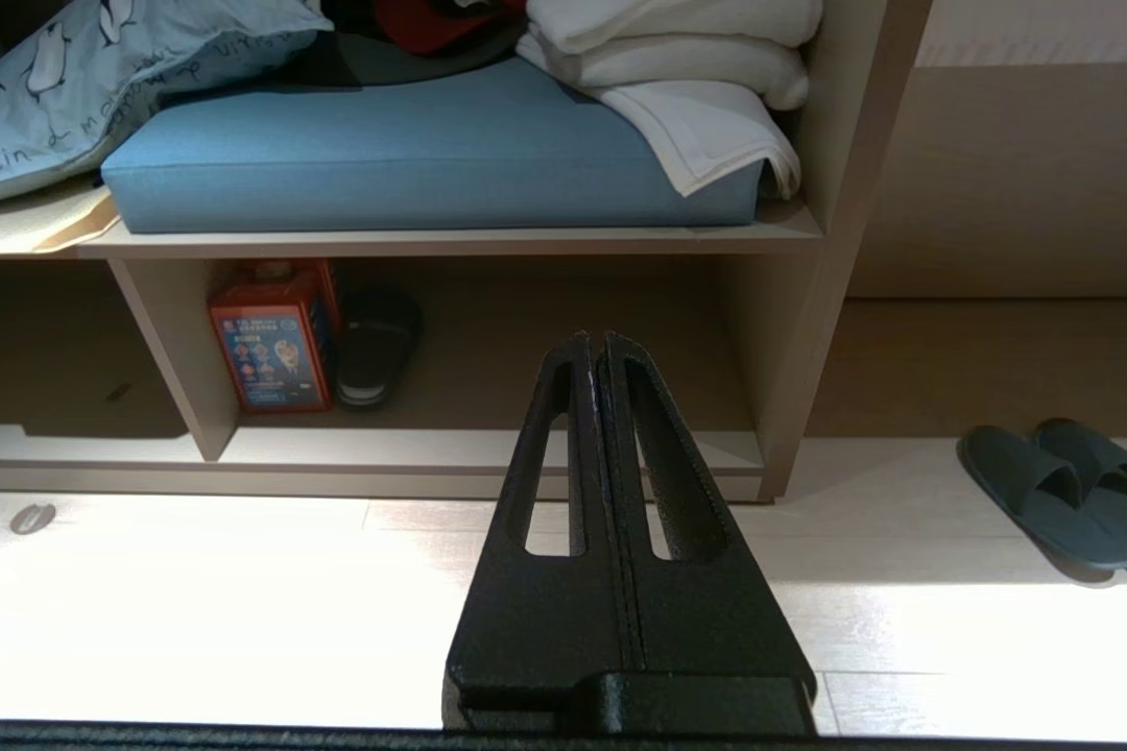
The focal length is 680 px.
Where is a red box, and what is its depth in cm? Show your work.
Position in the image: (271, 340)
Endpoints: (218, 340), (336, 334)
Size in pixels = √((336 − 218)² + (340 − 334)²) = 118 px
Physical size ≈ 16.7 cm
Distance = focal length × physical size / size in pixels = 680 × 16.7 / 118 = 96.2 cm
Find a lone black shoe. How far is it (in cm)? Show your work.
Position in the image: (378, 350)
Endpoints: (341, 343), (414, 351)
Size in pixels = √((414 − 341)² + (351 − 343)²) = 73 px
Physical size ≈ 11.4 cm
Distance = focal length × physical size / size in pixels = 680 × 11.4 / 73 = 106.2 cm
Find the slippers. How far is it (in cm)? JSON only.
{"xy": [1066, 498], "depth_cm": 93.3}
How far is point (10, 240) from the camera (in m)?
0.756
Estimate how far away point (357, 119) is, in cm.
76.4
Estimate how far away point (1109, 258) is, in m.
1.249
